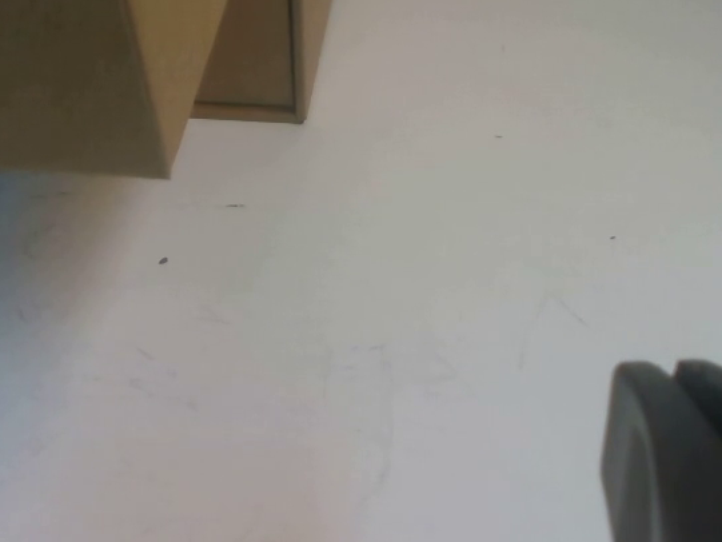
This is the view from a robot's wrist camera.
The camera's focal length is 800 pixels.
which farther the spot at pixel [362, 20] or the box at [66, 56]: the spot at pixel [362, 20]
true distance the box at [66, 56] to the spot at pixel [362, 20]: 37 cm
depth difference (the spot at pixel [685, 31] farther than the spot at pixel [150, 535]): 25 cm
